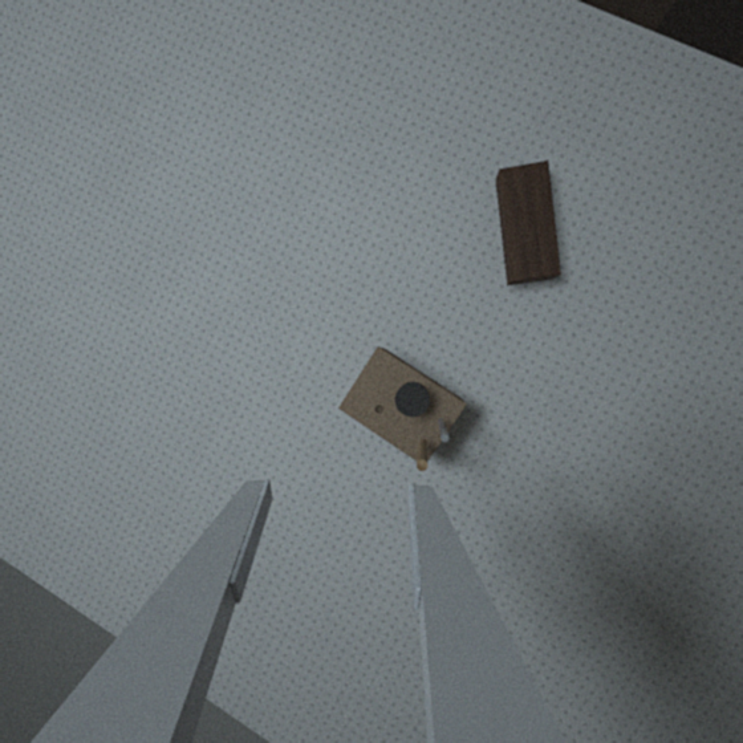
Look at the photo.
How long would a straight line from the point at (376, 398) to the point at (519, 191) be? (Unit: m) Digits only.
0.191
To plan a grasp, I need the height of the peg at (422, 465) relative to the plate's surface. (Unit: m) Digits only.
0.063
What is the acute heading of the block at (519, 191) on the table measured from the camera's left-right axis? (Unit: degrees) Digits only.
83
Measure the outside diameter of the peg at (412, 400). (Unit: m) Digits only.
0.024
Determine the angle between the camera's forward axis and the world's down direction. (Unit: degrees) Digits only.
8
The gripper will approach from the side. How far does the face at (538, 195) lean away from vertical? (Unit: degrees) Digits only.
90
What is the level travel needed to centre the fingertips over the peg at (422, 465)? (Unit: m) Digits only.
0.033
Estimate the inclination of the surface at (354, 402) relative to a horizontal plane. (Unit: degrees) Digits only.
0
